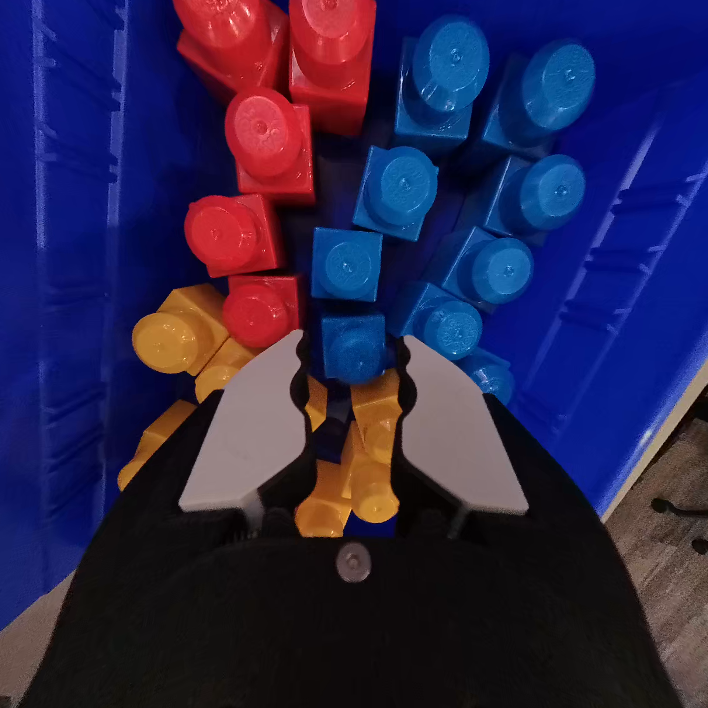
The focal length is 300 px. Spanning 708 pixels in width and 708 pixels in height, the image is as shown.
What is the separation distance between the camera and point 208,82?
12.5 cm

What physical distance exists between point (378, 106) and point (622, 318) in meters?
0.149

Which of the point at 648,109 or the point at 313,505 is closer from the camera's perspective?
the point at 648,109

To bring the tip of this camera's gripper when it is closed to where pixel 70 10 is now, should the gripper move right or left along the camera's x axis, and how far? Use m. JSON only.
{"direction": "left", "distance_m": 0.079}

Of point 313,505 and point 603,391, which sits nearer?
point 603,391

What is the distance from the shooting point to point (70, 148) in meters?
0.093

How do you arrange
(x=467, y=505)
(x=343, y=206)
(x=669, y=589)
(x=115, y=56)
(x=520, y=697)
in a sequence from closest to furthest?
(x=520, y=697)
(x=467, y=505)
(x=115, y=56)
(x=343, y=206)
(x=669, y=589)

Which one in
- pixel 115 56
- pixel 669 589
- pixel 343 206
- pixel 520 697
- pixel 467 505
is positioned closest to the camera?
pixel 520 697

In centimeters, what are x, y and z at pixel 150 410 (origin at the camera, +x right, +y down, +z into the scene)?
(-11.7, 3.2, 17.0)

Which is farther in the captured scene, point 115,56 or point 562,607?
point 115,56

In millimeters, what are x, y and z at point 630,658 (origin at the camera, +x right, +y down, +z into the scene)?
(41, 45, 44)

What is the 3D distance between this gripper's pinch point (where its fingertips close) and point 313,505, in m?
0.105

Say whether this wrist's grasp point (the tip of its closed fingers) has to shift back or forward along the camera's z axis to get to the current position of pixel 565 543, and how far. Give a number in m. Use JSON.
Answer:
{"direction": "back", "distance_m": 0.088}

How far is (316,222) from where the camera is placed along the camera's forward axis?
0.167 m

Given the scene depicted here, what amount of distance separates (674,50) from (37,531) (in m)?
0.299

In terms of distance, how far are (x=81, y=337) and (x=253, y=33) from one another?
12.6 cm

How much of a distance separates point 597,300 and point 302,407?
0.418 ft

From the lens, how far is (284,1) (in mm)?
116

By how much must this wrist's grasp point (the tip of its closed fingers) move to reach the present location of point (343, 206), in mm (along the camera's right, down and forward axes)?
(-6, -75, 20)

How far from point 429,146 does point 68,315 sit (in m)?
0.161

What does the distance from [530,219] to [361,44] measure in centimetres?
8.8

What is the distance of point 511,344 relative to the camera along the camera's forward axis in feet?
0.530

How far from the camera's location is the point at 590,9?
96 millimetres

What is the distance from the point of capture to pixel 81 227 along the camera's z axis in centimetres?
10.4

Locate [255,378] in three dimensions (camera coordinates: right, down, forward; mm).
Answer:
(-32, 8, 98)

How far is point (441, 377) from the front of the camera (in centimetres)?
10.0

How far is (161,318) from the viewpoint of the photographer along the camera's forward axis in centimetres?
12.2
